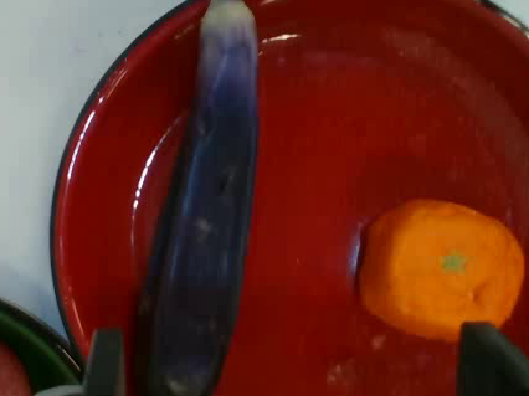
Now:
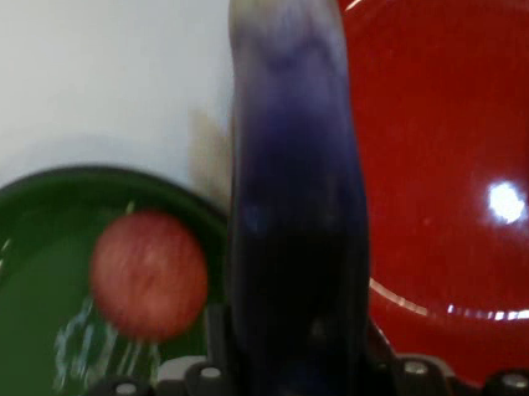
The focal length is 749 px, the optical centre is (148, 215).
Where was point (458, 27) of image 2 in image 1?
[275, 123]
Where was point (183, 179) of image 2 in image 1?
[10, 288]
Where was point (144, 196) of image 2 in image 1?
out of view
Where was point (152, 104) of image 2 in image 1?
out of view
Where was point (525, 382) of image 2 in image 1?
on the gripper
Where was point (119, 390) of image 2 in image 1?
on the gripper
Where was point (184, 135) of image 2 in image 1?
[9, 242]
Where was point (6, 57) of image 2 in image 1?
out of view
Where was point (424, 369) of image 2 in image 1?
on the gripper
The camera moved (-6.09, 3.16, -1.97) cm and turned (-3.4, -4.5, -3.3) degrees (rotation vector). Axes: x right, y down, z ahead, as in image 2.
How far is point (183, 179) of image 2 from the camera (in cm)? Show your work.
Match in image 1: (10, 288)
Lens distortion: small
Corrected for the turn = (10, 288) rotated by (3.4, 4.5, 3.3) degrees = (68, 237)
Shift in x = 68 - 183 = -115 px
Pixels from centre = 68 - 148 = -80 px
Depth = (focal length · move right - pixels from centre · move ahead) / shift = (749 · (-6.09) - (-80) · (-1.97)) / (-115) = (-4561.41 - 157.6) / (-115) = -4719.01 / (-115) = 41.0 cm
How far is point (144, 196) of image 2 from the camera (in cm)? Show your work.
Match in image 1: out of view, so can't triangulate
Depth by eye ≈ 38.8 cm
